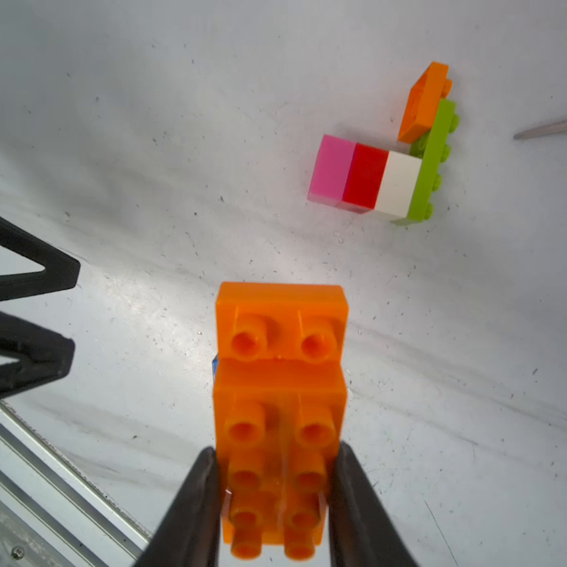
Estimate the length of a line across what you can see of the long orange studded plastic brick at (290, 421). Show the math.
Physical size ≈ 3.1 cm
Endpoints: (214, 420), (342, 422)
Size in the image = sqrt((342 - 214)^2 + (422 - 420)^2) = 128 px
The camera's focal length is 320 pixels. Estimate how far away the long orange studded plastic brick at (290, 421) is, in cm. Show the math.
Distance from the camera = focal length * physical size / size in the image = 320 * 3.1 / 128 = 7.8 cm
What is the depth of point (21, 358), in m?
0.110
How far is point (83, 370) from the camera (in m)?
0.236
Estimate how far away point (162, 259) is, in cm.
22.5
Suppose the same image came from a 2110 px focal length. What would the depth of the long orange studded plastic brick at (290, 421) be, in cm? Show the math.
Distance from the camera = focal length * physical size / size in the image = 2110 * 3.1 / 128 = 51.1 cm
